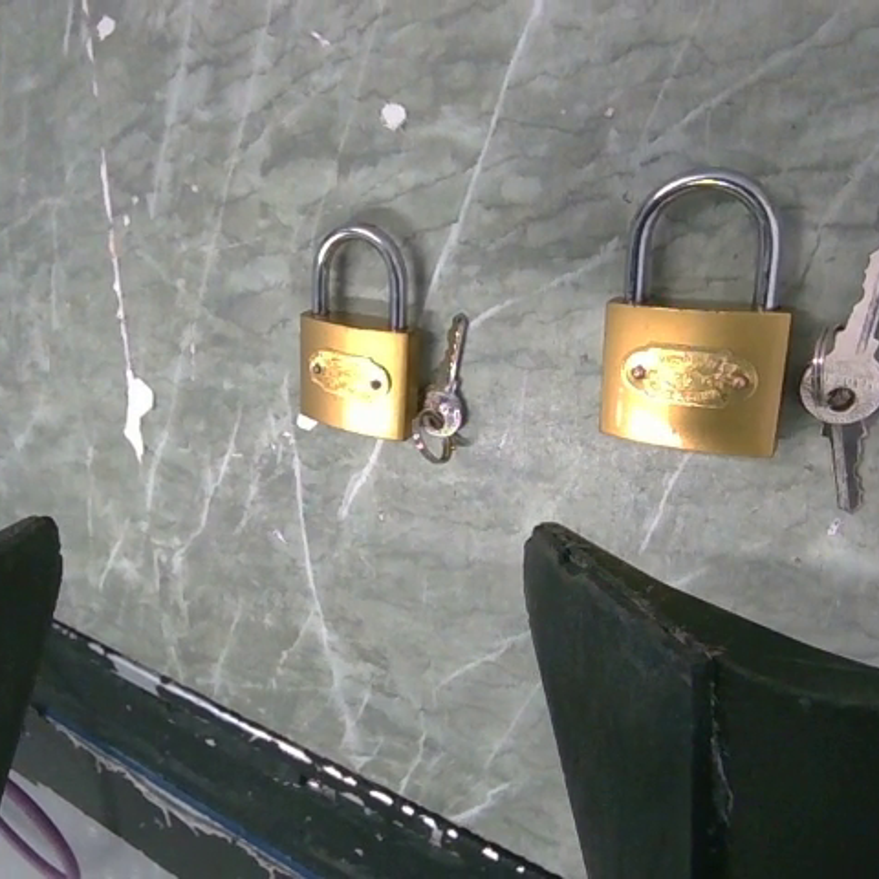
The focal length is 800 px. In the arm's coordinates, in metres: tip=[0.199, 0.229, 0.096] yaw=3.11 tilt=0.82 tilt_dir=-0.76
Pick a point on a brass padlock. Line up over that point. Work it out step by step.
Brass padlock: pixel (694, 358)
Where the gripper would land: (501, 417)
Error right in the image ≈ 0.047 m
Error up in the image ≈ 0.027 m
Image right, in the arm's axes = (cos(yaw), sin(yaw)) = (cos(3.11), sin(3.11)) = (-1.000, 0.032)
Image up, in the arm's axes = (-sin(yaw), cos(yaw)) = (-0.032, -1.000)
Move = error right × image right + error up × image up = 0.047 × (-1.000, 0.032) + 0.027 × (-0.032, -1.000) = (-0.048, -0.025) m
Target = tip + move = (0.199, 0.229) + (-0.048, -0.025) = (0.151, 0.204) m
Distance to move = √((-0.048)² + (-0.025)²) = 0.054 m
Lined up before the move (within 0.02 m)? 0.054 ≥ 0.02, so no
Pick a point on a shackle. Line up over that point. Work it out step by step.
Shackle: pixel (705, 182)
Where the gripper would land: (501, 417)
Error right in the image ≈ 0.043 m
Error up in the image ≈ 0.061 m
Image right, in the arm's axes = (cos(yaw), sin(yaw)) = (cos(3.11), sin(3.11)) = (-1.000, 0.032)
Image up, in the arm's axes = (-sin(yaw), cos(yaw)) = (-0.032, -1.000)
Move = error right × image right + error up × image up = 0.043 × (-1.000, 0.032) + 0.061 × (-0.032, -1.000) = (-0.045, -0.060) m
Target = tip + move = (0.199, 0.229) + (-0.045, -0.060) = (0.154, 0.169) m
Distance to move = √((-0.045)² + (-0.060)²) = 0.075 m
Lined up before the move (within 0.02 m)? 0.075 ≥ 0.02, so no
